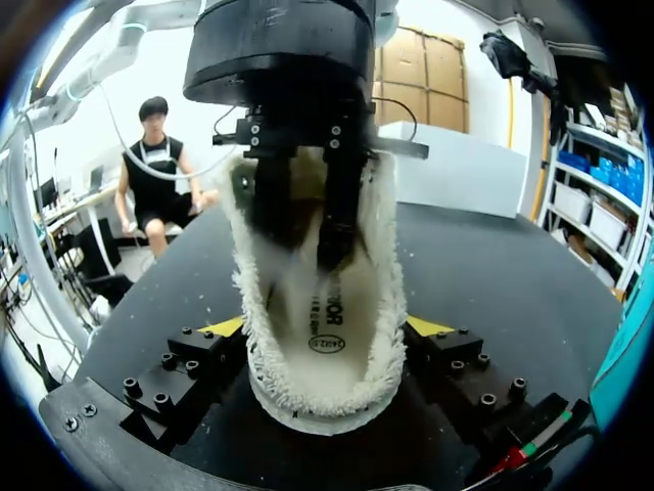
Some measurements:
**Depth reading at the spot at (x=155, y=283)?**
It's roughly 0.158 m from the lens.

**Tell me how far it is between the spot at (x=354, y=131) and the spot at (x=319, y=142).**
That's roughly 0.020 m.

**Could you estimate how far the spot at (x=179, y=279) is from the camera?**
Approximately 0.168 m.

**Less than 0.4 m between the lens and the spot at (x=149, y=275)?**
yes

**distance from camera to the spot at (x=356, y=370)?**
About 0.078 m.

